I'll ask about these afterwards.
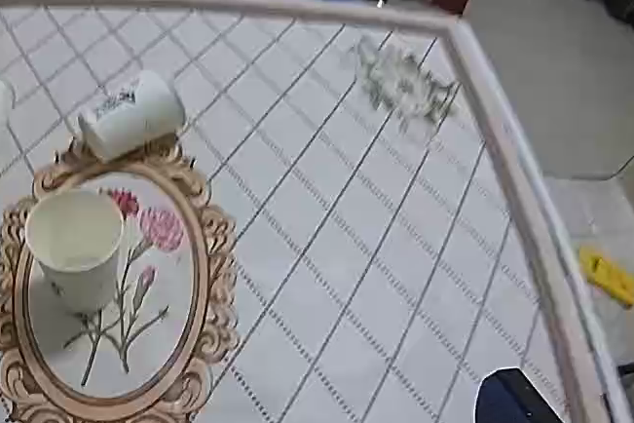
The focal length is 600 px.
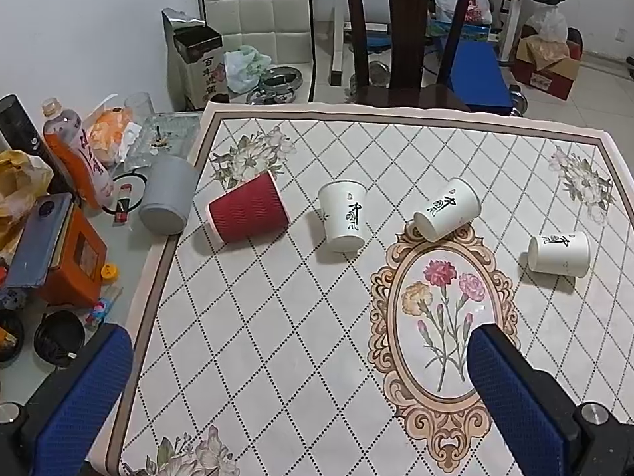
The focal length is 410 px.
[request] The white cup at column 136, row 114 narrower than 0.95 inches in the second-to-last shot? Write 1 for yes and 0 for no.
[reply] 0
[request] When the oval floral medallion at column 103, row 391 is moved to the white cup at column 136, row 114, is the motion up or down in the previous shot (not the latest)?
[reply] up
